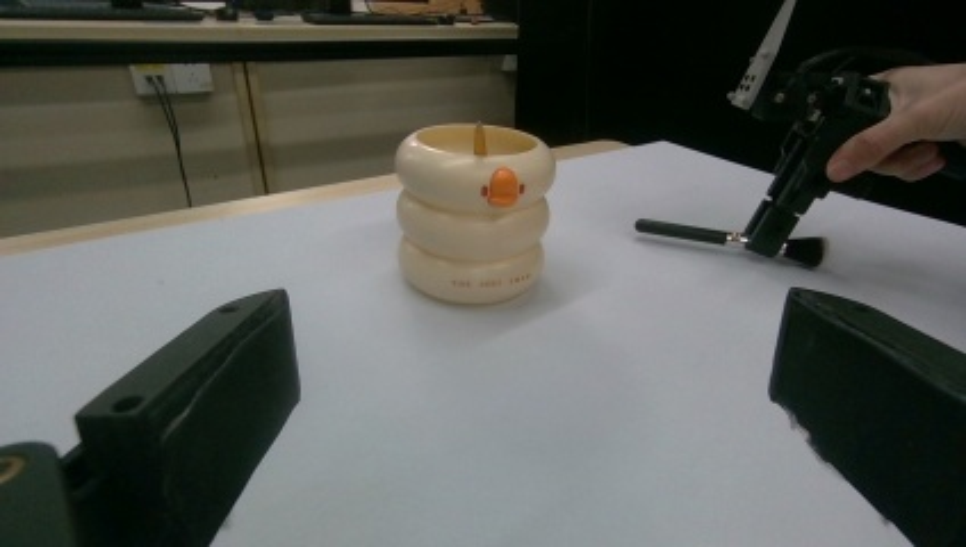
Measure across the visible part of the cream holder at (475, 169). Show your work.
Physical size: about 9.6 cm
Edges: (397, 213), (547, 213)
Size in pixels = 547 - 397 = 150 px
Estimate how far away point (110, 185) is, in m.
1.23
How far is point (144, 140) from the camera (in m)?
1.23
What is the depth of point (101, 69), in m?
1.13
